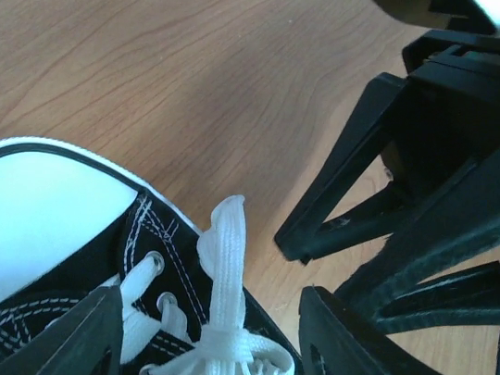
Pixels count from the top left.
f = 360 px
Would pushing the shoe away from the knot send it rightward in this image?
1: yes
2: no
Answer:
2
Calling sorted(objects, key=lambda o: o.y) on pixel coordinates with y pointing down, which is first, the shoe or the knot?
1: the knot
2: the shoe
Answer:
2
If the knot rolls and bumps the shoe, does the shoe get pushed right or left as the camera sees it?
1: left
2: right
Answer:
1
